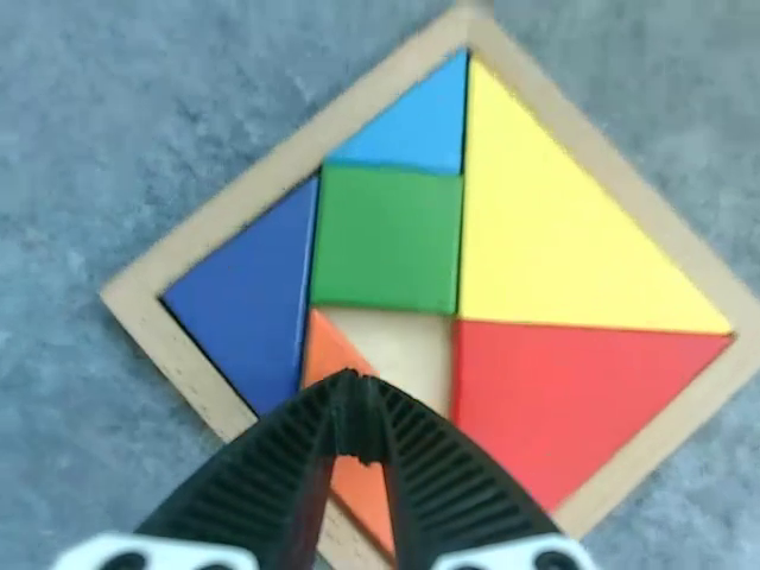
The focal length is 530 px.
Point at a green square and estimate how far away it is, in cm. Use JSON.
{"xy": [385, 238], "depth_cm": 13.1}
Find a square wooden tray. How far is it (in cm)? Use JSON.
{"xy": [179, 339], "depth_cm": 12.7}
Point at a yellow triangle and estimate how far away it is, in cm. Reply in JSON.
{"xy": [546, 238], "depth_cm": 13.4}
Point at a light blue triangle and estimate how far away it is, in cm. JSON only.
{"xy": [410, 126], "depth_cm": 13.5}
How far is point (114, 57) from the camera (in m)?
0.14
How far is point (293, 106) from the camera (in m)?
0.14
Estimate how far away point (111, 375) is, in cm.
13.3
